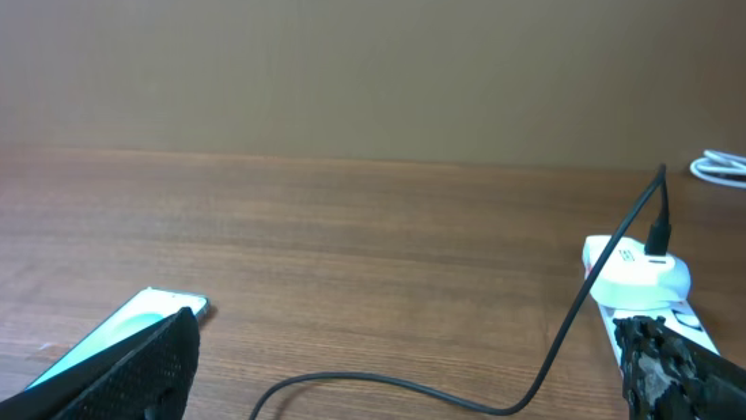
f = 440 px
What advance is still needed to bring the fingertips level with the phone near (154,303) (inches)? Roughly 8.3 inches
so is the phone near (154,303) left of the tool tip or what Yes
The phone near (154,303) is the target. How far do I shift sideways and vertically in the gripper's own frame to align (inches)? Left 8.4 inches, down 6.9 inches
